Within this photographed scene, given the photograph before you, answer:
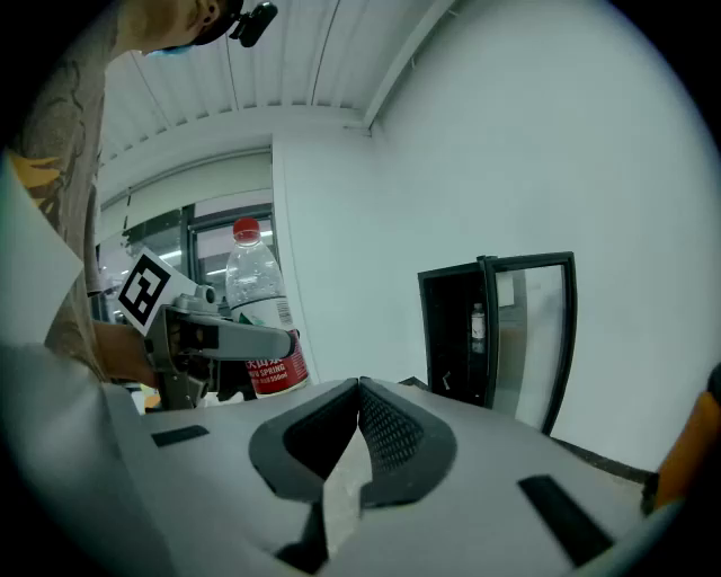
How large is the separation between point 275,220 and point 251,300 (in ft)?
4.211

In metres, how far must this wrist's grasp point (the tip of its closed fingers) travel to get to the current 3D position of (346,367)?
1.378

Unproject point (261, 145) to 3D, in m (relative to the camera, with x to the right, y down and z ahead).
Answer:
(-0.978, -1.408, 1.249)

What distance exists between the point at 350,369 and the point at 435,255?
3.701ft

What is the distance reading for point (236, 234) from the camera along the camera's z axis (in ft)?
0.557

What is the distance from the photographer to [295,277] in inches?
47.85

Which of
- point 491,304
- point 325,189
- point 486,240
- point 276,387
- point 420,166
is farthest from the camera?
point 325,189

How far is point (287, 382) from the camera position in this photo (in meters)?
0.150

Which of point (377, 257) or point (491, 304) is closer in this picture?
point (491, 304)

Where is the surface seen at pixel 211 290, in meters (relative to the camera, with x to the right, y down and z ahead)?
(-0.188, 0.003, 0.173)

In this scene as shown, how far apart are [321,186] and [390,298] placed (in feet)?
3.758

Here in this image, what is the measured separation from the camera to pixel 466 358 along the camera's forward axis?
2.857ft

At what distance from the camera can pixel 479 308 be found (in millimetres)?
757

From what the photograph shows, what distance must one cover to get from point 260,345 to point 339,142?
197.5cm

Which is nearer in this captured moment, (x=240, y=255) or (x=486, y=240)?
(x=240, y=255)

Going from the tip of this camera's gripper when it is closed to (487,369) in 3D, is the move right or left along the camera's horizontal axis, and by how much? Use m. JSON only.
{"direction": "right", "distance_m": 0.441}

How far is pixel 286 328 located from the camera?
16.6 centimetres

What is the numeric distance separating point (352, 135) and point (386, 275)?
1.540m

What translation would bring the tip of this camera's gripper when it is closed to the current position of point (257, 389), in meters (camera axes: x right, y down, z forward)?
(-0.098, 0.050, 0.037)

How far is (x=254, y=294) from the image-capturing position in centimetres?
15.3

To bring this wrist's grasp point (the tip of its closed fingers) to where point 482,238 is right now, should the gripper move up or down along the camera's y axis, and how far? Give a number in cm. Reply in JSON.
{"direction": "up", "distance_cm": 34.6}

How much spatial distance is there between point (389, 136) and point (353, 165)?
48.4 centimetres

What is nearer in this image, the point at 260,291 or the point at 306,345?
the point at 260,291

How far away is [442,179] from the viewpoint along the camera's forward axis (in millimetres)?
1008

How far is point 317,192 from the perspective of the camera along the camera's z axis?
1303 millimetres

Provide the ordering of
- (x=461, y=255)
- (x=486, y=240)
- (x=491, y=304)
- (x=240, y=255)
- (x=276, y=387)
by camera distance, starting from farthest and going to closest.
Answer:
(x=461, y=255), (x=486, y=240), (x=491, y=304), (x=240, y=255), (x=276, y=387)

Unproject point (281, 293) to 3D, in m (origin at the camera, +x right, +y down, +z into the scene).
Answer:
(-0.086, 0.006, 0.174)
